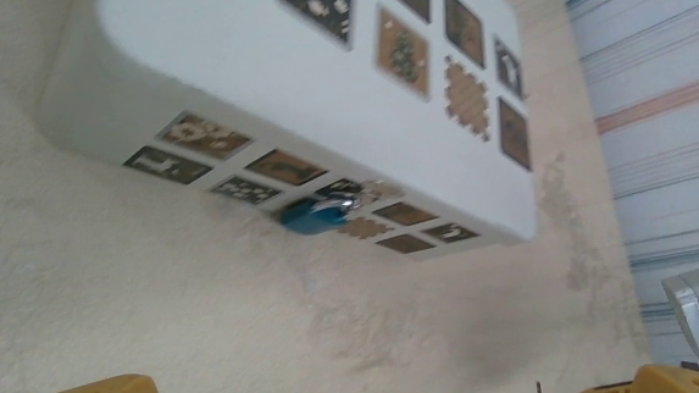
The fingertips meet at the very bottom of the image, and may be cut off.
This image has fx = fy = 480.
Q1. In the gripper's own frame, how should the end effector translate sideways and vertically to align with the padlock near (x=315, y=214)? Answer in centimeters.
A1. 3.6 centimeters to the left, 2.8 centimeters down.

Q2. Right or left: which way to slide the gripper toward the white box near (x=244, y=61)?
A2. Left.

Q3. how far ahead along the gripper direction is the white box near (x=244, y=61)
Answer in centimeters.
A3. 9.5 centimeters.

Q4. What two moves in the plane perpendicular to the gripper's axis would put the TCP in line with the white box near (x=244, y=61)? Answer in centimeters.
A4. 4.8 centimeters to the left, 4.9 centimeters up.

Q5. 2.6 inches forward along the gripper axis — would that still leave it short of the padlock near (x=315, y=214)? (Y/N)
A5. Y.

